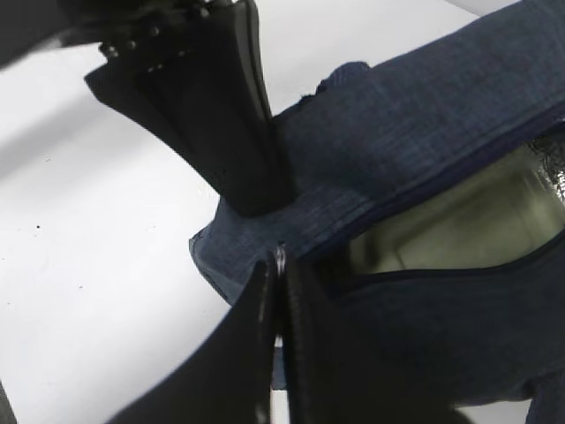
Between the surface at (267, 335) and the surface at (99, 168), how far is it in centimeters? 42.3 cm.
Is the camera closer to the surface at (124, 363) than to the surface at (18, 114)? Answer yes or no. Yes.
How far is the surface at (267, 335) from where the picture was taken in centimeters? 8.1 cm.
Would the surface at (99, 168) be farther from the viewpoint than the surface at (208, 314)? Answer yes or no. Yes.
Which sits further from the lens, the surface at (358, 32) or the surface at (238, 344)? The surface at (358, 32).
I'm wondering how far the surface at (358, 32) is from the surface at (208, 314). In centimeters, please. 35.7 cm.
